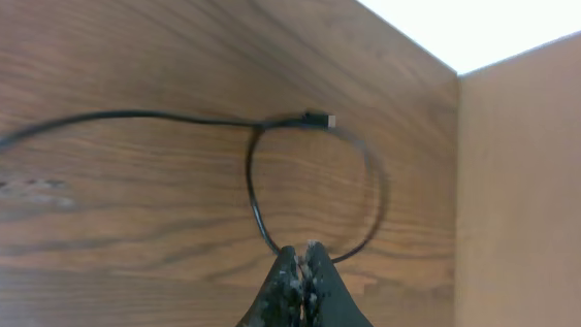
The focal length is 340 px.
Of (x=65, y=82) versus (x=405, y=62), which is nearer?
(x=65, y=82)

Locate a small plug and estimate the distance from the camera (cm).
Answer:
[319,120], 36.3 cm

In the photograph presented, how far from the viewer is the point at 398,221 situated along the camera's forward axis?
412mm

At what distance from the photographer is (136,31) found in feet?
0.877

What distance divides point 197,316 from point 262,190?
0.116 metres

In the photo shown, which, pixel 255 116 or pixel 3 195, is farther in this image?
pixel 255 116

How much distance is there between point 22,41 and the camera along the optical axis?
0.225 meters

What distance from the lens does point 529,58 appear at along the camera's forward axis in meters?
0.463

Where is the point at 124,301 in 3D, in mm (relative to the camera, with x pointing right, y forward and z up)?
(-117, 237, -97)

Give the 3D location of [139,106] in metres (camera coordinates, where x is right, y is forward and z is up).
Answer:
(-0.117, 0.261, 0.044)

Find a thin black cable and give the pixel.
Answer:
[250, 187]

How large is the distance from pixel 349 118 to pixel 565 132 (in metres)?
0.278

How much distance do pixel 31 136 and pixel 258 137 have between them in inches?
6.72

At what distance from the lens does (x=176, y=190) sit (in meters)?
0.268

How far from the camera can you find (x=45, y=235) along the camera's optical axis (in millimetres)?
218

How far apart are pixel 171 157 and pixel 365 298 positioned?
0.252m

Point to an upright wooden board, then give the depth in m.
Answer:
(525, 202), 0.429 m

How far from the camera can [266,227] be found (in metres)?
0.309

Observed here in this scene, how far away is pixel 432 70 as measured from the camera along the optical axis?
0.506 meters

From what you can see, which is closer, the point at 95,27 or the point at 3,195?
the point at 3,195
